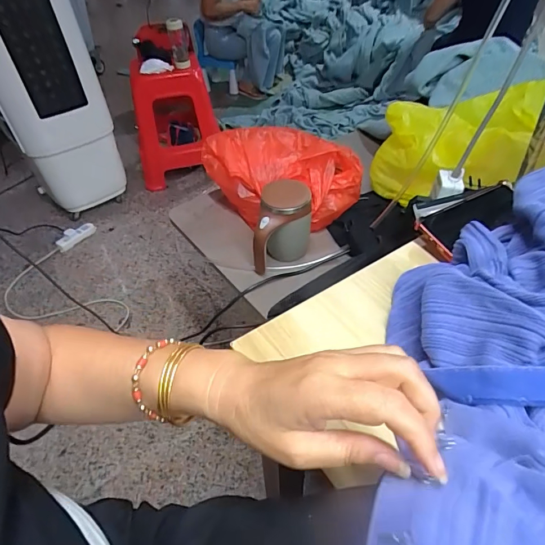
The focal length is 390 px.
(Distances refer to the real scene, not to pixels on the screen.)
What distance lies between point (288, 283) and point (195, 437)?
0.59 metres

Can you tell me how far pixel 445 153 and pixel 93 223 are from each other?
1.50m

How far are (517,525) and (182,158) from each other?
182.2 centimetres

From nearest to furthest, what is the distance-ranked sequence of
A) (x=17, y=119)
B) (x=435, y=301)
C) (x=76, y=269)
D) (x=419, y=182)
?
(x=435, y=301), (x=419, y=182), (x=17, y=119), (x=76, y=269)

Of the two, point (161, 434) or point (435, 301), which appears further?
point (161, 434)

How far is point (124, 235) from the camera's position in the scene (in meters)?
1.67

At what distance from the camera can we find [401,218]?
30.02 inches

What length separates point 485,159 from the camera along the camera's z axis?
2.235 ft

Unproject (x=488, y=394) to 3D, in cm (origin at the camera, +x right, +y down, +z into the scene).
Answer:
(16.9, 9.5, 30.7)

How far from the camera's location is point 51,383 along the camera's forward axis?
1.005 ft

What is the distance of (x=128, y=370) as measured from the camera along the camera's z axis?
0.963 feet

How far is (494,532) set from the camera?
0.597 ft

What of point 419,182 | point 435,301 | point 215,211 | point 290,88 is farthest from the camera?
point 290,88

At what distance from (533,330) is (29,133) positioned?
1.59 metres

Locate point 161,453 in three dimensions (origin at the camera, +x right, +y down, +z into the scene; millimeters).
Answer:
(-295, 480, 1042)

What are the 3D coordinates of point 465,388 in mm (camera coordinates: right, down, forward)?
(157, 94, 319)

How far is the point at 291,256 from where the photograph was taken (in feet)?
2.50

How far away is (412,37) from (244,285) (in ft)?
6.97

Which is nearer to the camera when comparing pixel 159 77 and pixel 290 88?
pixel 159 77

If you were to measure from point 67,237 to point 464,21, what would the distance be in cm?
222.3

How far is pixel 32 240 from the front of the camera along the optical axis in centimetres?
166.2

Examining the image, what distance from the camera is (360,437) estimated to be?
0.23 meters

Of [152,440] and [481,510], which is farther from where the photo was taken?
[152,440]
